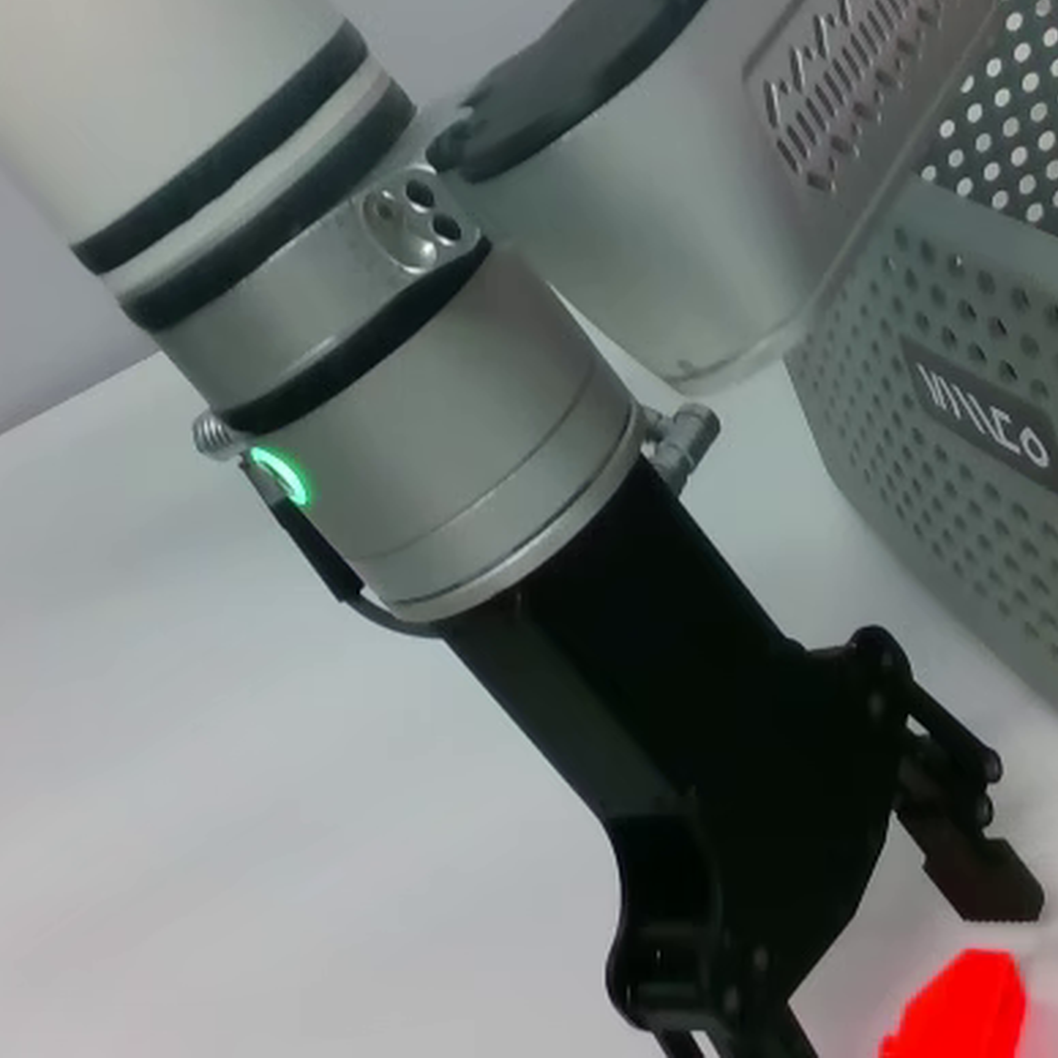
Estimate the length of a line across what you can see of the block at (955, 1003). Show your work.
Actual span ≈ 2.5 cm
Opposite edges: (906, 1003), (1026, 1003)
Apparent span = 1026 - 906 = 120 px
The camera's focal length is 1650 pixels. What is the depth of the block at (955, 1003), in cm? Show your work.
Depth = focal length * actual span / apparent span = 1650 * 2.5 / 120 = 34.4 cm
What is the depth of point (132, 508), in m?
0.688
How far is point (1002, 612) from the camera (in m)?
0.392
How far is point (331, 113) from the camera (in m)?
0.245
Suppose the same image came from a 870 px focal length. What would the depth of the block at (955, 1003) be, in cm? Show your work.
Depth = focal length * actual span / apparent span = 870 * 2.5 / 120 = 18.1 cm
